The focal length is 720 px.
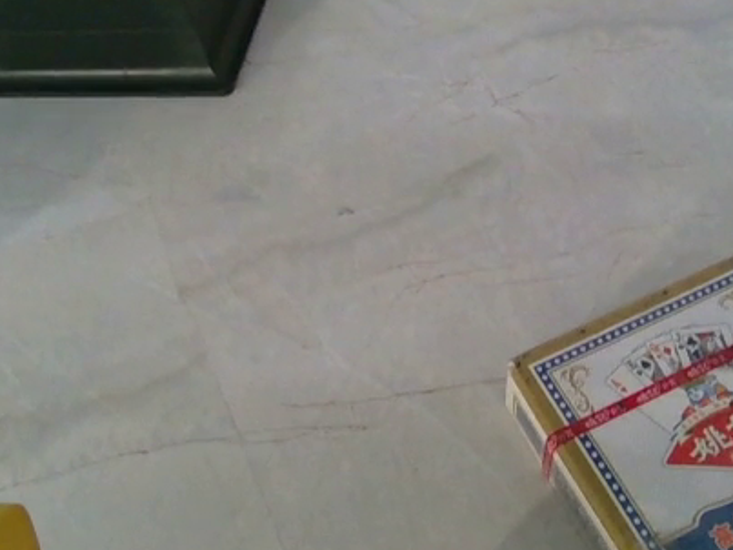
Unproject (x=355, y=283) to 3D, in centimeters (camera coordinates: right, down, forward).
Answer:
(-0.3, 0.2, 18.5)

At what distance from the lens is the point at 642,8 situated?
9.12 inches

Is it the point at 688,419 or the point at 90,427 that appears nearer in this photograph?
the point at 688,419

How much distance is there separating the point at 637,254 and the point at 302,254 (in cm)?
8.7

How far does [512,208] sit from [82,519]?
129 millimetres

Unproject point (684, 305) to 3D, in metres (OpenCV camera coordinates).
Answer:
(0.066, 0.006, 0.147)

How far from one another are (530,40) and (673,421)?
0.463 feet

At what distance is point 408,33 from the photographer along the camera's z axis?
0.241 m

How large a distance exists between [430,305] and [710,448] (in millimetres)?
72

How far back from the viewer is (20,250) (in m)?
0.209

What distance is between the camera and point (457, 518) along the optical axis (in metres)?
0.148

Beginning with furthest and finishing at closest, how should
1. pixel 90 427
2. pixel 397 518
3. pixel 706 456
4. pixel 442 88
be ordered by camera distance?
pixel 442 88 → pixel 90 427 → pixel 397 518 → pixel 706 456

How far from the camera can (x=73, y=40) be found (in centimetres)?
23.0

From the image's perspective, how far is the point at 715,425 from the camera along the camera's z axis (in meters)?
0.132

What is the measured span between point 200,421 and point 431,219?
0.260ft

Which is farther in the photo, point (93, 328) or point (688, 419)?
point (93, 328)

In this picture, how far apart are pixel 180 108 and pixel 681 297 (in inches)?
6.48

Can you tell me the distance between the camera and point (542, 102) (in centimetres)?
21.3

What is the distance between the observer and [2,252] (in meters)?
0.209

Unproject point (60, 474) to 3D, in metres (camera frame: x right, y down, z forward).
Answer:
(-0.071, 0.046, 0.166)

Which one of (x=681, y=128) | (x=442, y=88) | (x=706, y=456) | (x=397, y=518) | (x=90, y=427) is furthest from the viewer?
(x=442, y=88)

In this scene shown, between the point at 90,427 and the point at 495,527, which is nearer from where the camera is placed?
the point at 495,527

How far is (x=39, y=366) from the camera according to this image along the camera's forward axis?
18.4cm
